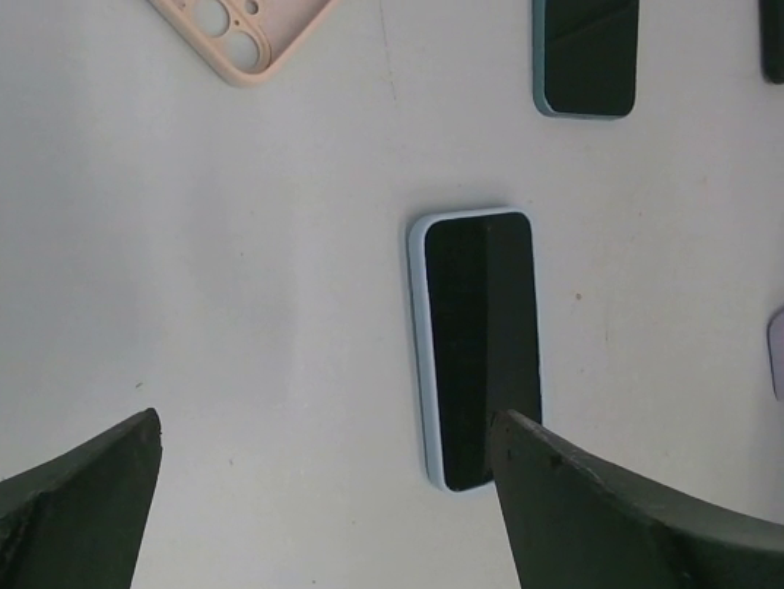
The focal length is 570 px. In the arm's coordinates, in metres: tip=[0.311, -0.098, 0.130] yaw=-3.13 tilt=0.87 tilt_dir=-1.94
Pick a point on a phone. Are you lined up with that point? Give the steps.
Phone: pixel (473, 288)
Going straight down, the gripper lands at: (221, 372)
Gap right in the picture ≈ 0.130 m
Gap up in the picture ≈ 0.037 m
Picture right, in the arm's axes = (cos(yaw), sin(yaw)) = (cos(-3.13), sin(-3.13)) = (-1.000, -0.012)
Picture up, in the arm's axes = (-sin(yaw), cos(yaw)) = (0.012, -1.000)
Move = gap right × picture right + gap up × picture up = 0.130 × (-1.000, -0.012) + 0.037 × (0.012, -1.000) = (-0.130, -0.039) m
New position = tip + move = (0.311, -0.098) + (-0.130, -0.039) = (0.181, -0.137) m
Length of the move = √((-0.130)² + (-0.039)²) = 0.136 m
Lined up (within 0.02 m)? 0.136 ≥ 0.02, so no
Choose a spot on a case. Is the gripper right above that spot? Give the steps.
Case: pixel (275, 25)
Going straight down, the gripper lands at: (221, 372)
Gap right in the picture ≈ 0.025 m
Gap up in the picture ≈ 0.152 m
Picture right, in the arm's axes = (cos(yaw), sin(yaw)) = (cos(-3.13), sin(-3.13)) = (-1.000, -0.012)
Picture up, in the arm's axes = (-sin(yaw), cos(yaw)) = (0.012, -1.000)
Move = gap right × picture right + gap up × picture up = 0.025 × (-1.000, -0.012) + 0.152 × (0.012, -1.000) = (-0.023, -0.152) m
New position = tip + move = (0.311, -0.098) + (-0.023, -0.152) = (0.288, -0.250) m
Length of the move = √((-0.023)² + (-0.152)²) = 0.154 m
Lined up (within 0.02 m)? 0.154 ≥ 0.02, so no
